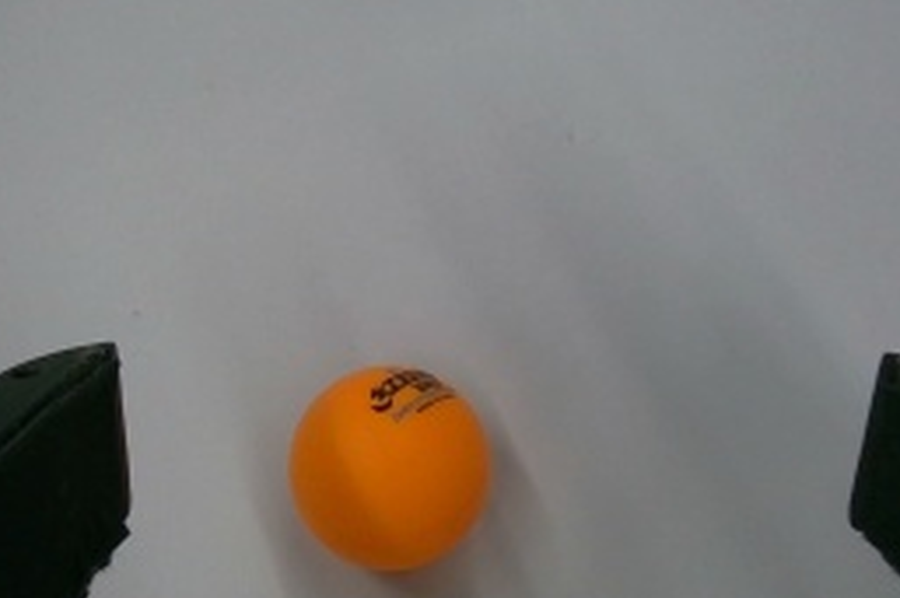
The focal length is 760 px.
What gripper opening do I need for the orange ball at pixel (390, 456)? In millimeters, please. around 37mm
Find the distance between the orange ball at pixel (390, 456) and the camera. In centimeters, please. around 13.7cm
